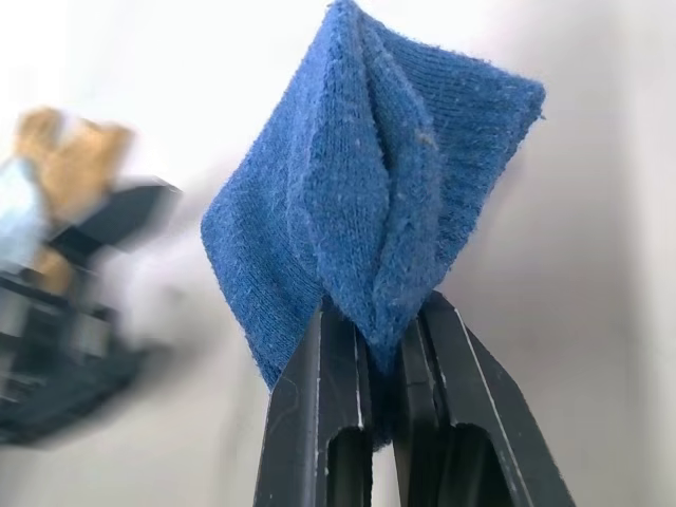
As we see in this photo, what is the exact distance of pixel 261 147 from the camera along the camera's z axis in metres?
0.117

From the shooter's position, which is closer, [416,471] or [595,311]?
[416,471]

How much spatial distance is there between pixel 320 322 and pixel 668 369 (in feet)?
0.290

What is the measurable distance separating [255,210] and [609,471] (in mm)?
109

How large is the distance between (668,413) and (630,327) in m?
0.021

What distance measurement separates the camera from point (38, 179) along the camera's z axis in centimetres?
31.3

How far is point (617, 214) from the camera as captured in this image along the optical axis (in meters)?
0.115

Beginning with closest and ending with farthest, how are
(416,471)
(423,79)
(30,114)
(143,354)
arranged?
1. (416,471)
2. (423,79)
3. (143,354)
4. (30,114)

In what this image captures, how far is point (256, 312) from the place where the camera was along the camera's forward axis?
108 millimetres

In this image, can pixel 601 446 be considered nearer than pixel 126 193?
Yes

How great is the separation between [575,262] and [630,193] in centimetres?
2.5

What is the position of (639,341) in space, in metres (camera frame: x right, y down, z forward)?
(0.078, 0.022, 0.103)

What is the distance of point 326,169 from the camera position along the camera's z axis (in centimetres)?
7.2

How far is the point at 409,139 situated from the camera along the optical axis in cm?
7.6

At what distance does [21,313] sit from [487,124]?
0.189 m

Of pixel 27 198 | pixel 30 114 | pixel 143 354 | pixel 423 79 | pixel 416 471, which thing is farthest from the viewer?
pixel 30 114

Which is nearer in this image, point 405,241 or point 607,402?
point 405,241

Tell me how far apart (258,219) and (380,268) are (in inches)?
2.13

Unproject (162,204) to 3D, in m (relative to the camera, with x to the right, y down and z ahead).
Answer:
(-0.077, -0.022, 0.188)

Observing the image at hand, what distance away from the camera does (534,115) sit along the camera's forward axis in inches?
3.55

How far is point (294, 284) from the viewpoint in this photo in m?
0.101

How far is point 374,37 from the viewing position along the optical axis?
0.086 m

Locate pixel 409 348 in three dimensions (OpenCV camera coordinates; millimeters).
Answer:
(13, 15, 67)
